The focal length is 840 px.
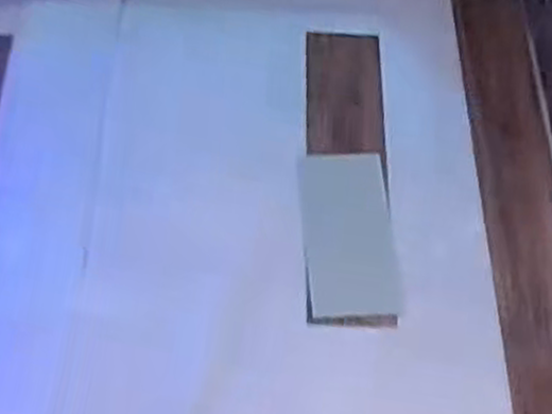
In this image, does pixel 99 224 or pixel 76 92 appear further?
pixel 76 92

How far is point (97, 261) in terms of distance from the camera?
1.74 m

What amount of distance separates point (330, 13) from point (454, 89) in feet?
1.22

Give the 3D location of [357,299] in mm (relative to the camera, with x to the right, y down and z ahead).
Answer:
(159, 182, 1632)

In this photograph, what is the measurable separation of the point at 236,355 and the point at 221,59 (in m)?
0.80

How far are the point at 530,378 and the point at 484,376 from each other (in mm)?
82

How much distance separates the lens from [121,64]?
1.99m

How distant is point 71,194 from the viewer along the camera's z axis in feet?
5.88

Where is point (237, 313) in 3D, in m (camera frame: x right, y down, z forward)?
(-0.076, 0.210, 1.644)

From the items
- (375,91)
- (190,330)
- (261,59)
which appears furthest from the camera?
(261,59)

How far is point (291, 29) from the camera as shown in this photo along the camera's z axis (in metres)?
2.05

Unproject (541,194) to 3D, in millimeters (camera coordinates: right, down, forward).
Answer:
(554, -25, 1742)

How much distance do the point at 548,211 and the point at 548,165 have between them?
0.11 metres

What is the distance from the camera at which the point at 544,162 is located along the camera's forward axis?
69.83 inches

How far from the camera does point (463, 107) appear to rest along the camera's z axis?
1.83m

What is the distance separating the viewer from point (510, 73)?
6.265 ft

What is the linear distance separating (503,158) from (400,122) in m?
0.24

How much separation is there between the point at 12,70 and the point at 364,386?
1.09 meters

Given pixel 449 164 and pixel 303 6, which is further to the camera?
pixel 303 6

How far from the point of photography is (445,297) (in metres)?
1.61

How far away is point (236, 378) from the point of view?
1.53 metres

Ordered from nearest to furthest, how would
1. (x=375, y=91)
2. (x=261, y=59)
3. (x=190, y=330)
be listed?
(x=190, y=330)
(x=375, y=91)
(x=261, y=59)
